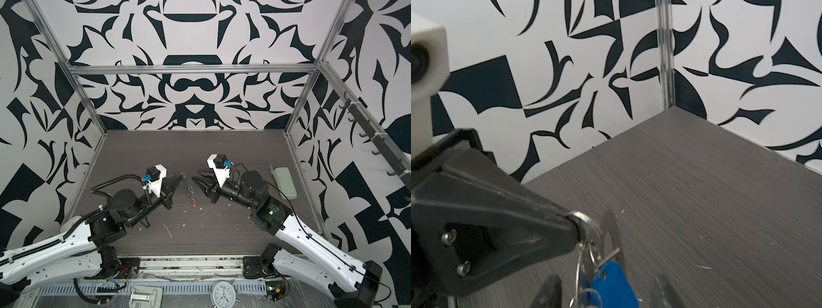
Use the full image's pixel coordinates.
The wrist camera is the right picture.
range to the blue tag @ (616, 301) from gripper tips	5.3 cm
